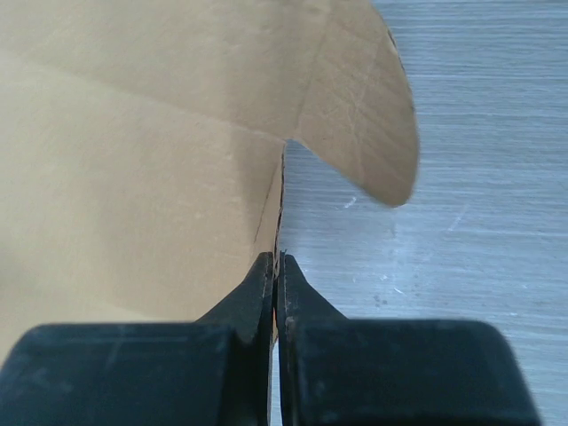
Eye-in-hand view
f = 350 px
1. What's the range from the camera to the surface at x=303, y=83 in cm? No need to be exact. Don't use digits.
twenty-nine centimetres
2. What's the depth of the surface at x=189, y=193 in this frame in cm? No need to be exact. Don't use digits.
thirty centimetres
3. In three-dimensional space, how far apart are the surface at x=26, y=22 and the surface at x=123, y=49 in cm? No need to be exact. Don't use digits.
eight centimetres
